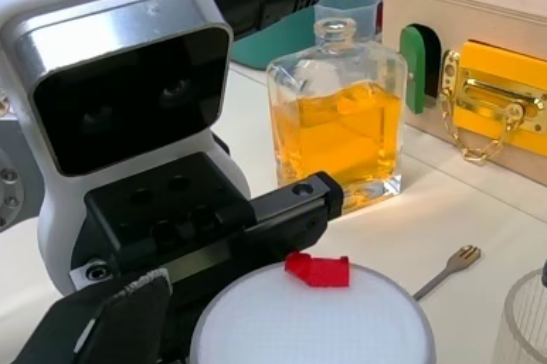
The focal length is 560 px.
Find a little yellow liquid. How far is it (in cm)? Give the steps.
Location: (340, 133)
Opposite edges: (277, 155), (396, 142)
Size in the image = √((396 - 277)² + (155 - 142)²) = 120 px
True size ≈ 9.1 cm
Distance from the camera = focal length × true size / size in the image = 560 × 9.1 / 120 = 42.5 cm
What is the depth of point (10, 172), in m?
0.206
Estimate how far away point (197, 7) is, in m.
0.107
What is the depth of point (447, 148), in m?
0.509
